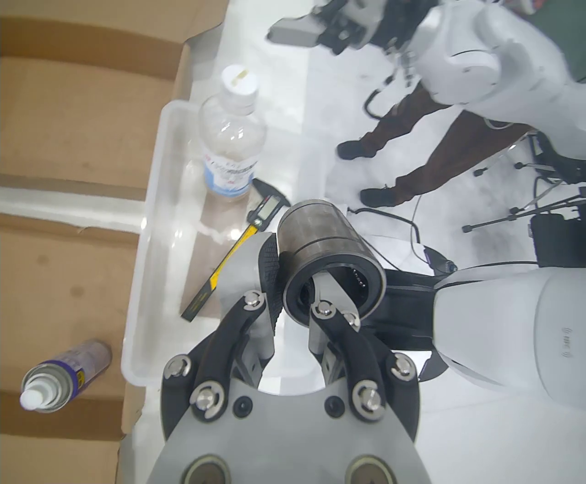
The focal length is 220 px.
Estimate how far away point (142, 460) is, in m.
0.261
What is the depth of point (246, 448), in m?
0.051
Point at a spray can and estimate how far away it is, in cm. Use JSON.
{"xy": [60, 378], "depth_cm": 17.3}
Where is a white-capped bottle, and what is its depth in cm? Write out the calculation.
Location: (232, 133)
Edges: (200, 136), (266, 128)
Size in pixels = √((266 − 200)² + (136 − 128)²) = 66 px
Actual size ≈ 6.6 cm
Depth = focal length × actual size / size in pixels = 220 × 6.6 / 66 = 22.0 cm
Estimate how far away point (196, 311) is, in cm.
29.8
